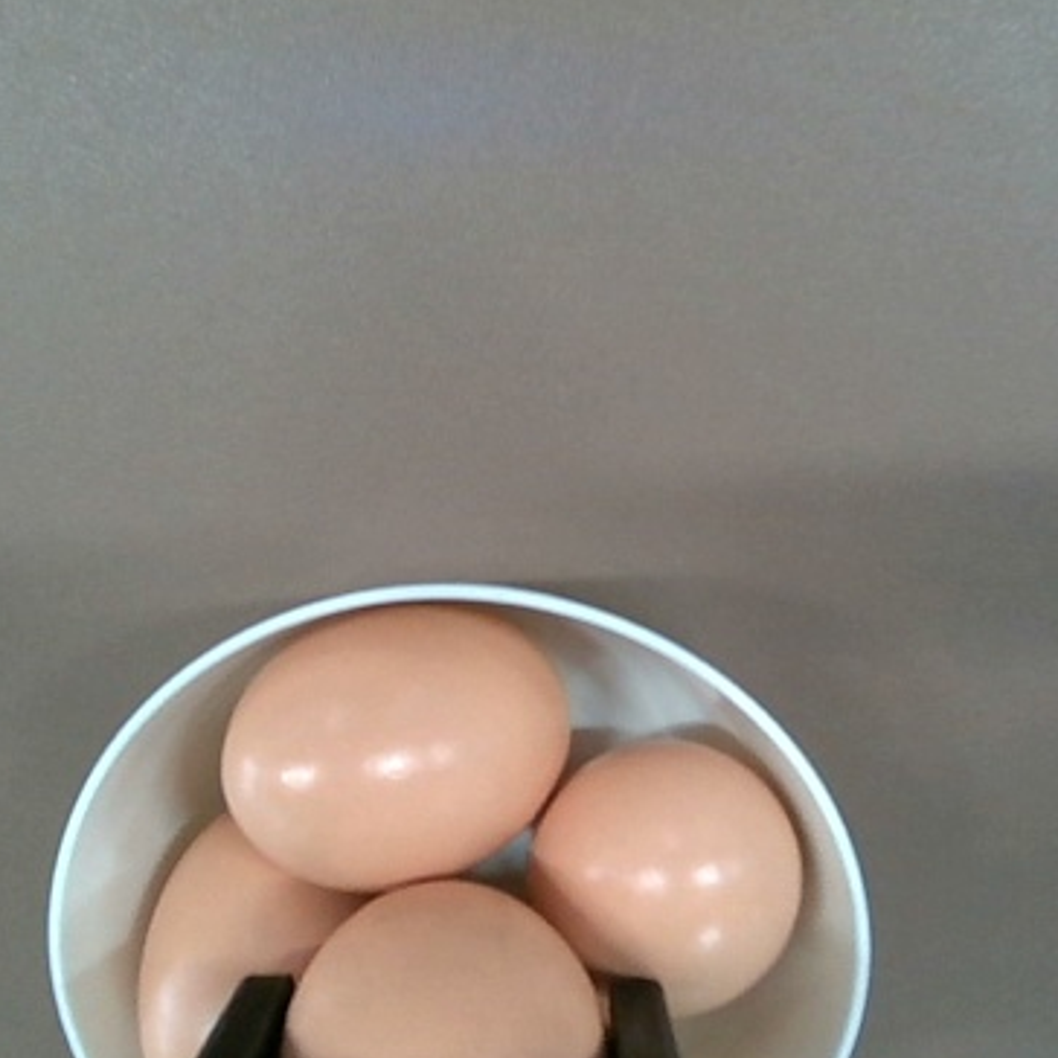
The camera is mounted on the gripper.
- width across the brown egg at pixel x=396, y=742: 2.1 inches.
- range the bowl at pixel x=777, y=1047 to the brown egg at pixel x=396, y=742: 3.1 inches.
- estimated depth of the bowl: 6.9 inches.
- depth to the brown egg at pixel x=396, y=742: 6.1 inches.
